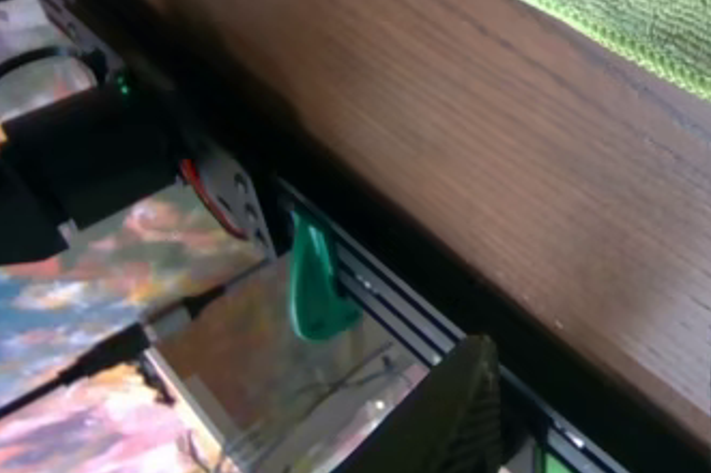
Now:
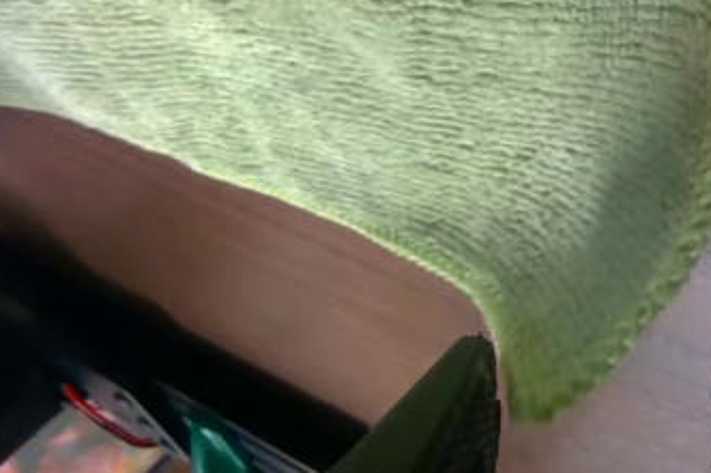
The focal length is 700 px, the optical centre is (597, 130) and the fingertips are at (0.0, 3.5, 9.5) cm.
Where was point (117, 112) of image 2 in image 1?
out of view
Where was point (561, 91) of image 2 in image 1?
out of view
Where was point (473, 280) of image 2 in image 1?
out of view
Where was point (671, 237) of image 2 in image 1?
out of view
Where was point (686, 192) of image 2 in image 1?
out of view
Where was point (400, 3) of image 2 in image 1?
out of view
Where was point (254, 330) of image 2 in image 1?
[389, 143]
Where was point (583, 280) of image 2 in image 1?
out of view
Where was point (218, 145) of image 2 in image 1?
out of view
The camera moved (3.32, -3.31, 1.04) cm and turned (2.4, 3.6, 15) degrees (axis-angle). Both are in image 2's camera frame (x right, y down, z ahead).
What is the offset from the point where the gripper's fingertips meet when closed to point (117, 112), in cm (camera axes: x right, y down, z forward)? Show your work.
In image 1: out of view, so can't triangulate
Depth by eye: about 17.0 cm
Right of the camera = (x - centre x) * depth / focal length = (117 - 597) * 17.0 / 700 = -11.7 cm
Down from the camera = (y - centre y) * depth / focal length = (112 - 130) * 17.0 / 700 = -0.4 cm
Offset = (right, down, depth) - fingertips = (-11.7, -0.4, 17.0) - (0.0, 3.5, 9.5) = (-11.7, -3.9, 7.5) cm
Between the fingers? no
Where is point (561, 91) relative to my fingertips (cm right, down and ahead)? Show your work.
In image 1: out of view, so can't triangulate
Depth by eye: about 9.8 cm
Right of the camera = (x - centre x) * depth / focal length = (561 - 597) * 9.8 / 700 = -0.5 cm
Down from the camera = (y - centre y) * depth / focal length = (91 - 130) * 9.8 / 700 = -0.5 cm
Offset = (right, down, depth) - fingertips = (-0.5, -0.5, 9.8) - (0.0, 3.5, 9.5) = (-0.5, -4.0, 0.3) cm
Between the fingers? no
